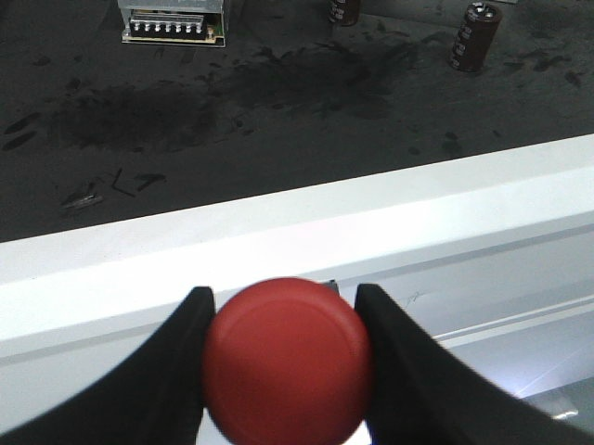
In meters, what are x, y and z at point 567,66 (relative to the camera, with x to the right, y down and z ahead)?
(0.260, -0.125, 0.429)

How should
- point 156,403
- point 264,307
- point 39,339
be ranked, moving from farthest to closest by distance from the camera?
point 39,339, point 264,307, point 156,403

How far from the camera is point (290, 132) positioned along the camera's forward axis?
1.195 ft

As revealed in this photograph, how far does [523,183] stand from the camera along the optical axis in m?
0.31

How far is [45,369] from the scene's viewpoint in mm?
275

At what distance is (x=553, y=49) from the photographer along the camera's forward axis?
447 mm

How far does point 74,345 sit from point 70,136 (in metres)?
0.17

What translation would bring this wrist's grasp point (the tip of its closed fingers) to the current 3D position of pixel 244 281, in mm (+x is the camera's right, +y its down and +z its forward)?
(-24, 15, 136)

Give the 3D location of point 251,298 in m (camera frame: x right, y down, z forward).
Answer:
(-0.008, 0.021, 0.100)

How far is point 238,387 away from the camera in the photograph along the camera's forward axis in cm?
9.3

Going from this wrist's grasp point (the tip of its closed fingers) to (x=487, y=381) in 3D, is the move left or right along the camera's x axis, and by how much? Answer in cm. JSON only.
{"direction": "right", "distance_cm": 3.3}

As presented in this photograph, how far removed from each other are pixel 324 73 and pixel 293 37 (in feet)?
0.21

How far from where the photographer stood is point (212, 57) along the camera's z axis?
1.398 ft

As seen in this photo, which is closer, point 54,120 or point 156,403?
point 156,403

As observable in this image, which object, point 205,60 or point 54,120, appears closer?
point 54,120

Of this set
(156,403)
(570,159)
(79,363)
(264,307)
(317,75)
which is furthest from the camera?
(317,75)

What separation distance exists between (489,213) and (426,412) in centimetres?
24.8

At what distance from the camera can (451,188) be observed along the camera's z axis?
30.0 cm

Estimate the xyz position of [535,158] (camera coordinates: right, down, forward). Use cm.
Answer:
(17.2, -3.0, 32.0)

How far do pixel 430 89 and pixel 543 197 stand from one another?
146 mm

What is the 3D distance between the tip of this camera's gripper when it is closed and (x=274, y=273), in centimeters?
14.1

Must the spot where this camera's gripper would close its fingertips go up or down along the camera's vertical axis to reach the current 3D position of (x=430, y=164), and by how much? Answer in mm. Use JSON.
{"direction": "up", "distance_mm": 55}

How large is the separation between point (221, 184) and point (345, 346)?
244 mm

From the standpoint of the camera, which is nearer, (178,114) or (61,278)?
(61,278)

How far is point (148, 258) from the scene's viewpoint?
262 millimetres

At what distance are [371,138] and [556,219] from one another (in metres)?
0.14

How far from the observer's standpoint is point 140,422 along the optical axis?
63 mm
